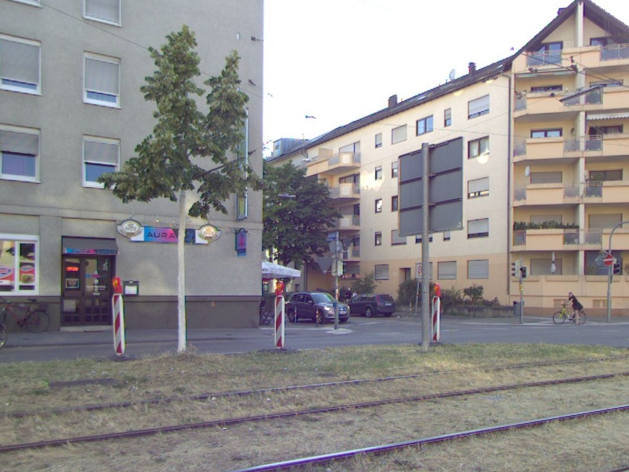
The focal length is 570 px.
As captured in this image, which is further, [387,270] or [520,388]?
[387,270]

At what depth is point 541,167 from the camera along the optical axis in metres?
38.3

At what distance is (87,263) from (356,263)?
108ft

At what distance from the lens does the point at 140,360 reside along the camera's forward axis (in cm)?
952

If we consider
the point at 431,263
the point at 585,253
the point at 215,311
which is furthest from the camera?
the point at 431,263

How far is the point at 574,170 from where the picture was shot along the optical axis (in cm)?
3609

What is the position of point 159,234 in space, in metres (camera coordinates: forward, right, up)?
(20.23, -5.51, 0.02)

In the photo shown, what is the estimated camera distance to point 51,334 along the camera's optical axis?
16.1 meters

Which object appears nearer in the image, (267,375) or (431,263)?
(267,375)

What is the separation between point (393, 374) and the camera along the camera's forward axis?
28.5 ft

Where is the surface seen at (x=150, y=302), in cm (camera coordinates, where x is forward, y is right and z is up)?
(2000, -583, -226)

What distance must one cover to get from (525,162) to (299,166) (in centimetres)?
1841

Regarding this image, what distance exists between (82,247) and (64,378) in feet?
37.4

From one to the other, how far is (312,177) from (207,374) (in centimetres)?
4242

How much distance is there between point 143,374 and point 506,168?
113 ft

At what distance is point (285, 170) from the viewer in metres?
49.2

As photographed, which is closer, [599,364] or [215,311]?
[599,364]

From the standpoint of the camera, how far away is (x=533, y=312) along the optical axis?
111 feet

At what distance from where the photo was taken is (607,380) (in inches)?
334

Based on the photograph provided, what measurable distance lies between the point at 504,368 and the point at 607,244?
79.8 ft

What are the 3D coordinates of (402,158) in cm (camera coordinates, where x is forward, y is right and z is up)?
(1303, 199, 166)

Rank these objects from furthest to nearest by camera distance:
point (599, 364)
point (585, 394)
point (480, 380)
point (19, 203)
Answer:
point (19, 203) → point (599, 364) → point (480, 380) → point (585, 394)

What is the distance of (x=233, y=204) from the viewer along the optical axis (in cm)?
2173
